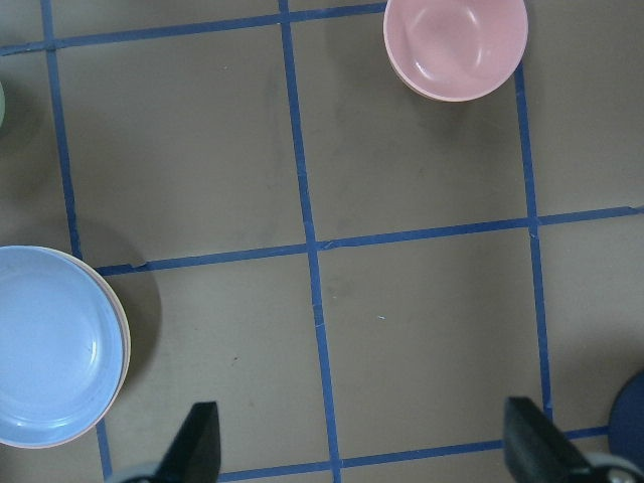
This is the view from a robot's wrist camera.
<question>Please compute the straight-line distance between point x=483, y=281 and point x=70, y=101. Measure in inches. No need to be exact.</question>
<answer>About 19 inches apart.</answer>
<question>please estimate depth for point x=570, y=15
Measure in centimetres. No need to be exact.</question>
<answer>About 49 centimetres from the camera.</answer>
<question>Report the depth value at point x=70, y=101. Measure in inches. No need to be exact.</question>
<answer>I'd say 19 inches.</answer>
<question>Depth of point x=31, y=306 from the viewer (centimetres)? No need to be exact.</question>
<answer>Its depth is about 48 centimetres.</answer>
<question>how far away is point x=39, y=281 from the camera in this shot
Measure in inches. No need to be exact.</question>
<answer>19 inches, roughly.</answer>
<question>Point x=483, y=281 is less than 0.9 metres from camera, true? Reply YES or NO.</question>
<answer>YES</answer>
